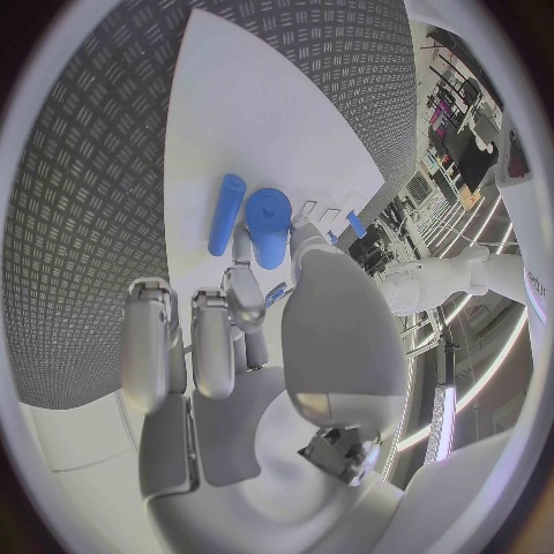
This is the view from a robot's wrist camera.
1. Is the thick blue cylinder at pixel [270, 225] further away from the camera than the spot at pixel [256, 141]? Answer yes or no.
yes
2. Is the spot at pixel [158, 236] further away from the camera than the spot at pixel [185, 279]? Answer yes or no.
no
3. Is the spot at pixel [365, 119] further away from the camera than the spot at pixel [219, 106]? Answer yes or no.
yes
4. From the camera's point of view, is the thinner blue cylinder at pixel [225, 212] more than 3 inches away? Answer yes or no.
yes
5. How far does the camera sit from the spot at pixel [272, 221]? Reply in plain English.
Around 4.4 inches.
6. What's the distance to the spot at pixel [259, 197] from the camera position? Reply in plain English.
4.5 inches, roughly.
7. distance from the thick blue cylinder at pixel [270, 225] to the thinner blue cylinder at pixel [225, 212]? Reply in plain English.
Around 1.3 inches, point to point.
